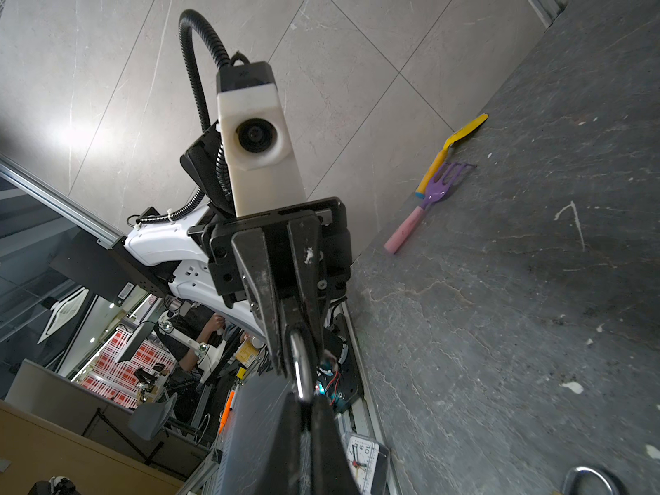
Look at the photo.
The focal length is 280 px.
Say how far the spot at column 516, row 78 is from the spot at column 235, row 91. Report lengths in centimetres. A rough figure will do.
66 cm.
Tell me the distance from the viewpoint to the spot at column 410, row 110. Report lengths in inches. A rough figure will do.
27 in.
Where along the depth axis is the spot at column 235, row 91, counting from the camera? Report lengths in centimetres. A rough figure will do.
13 cm.
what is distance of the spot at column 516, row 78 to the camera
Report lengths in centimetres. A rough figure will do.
59 cm.
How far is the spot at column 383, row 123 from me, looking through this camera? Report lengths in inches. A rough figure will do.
28 in.
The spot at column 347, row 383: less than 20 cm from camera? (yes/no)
No.
